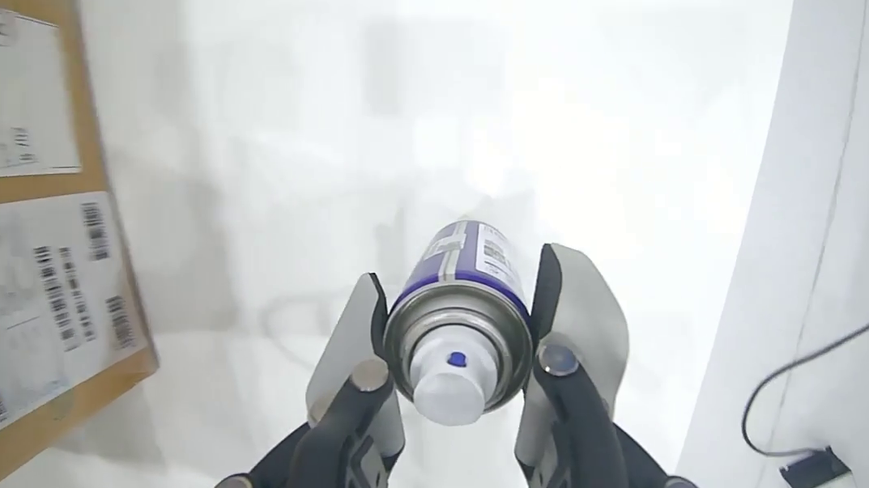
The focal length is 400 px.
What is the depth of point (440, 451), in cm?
25.2
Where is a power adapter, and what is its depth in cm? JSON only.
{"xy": [823, 485], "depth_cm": 81.2}
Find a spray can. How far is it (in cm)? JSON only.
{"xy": [459, 346], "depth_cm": 9.0}
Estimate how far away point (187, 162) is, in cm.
21.0
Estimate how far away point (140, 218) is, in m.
0.223
